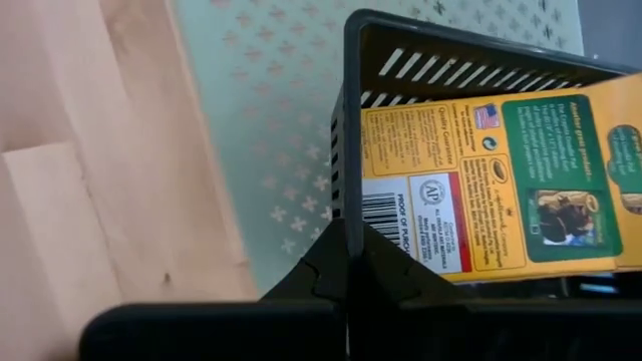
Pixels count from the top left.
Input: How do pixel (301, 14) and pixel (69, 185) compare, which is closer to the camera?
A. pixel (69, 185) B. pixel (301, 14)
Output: A
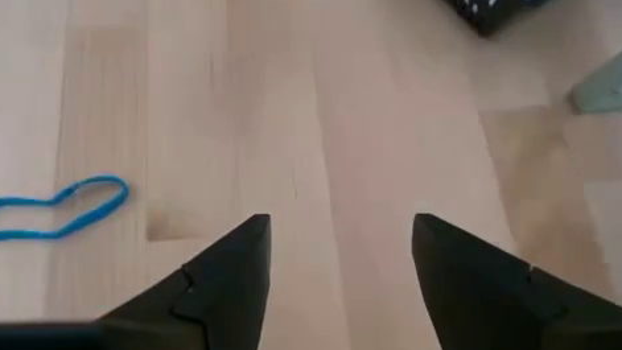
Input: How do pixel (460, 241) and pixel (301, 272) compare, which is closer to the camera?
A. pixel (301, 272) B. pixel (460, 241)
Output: B
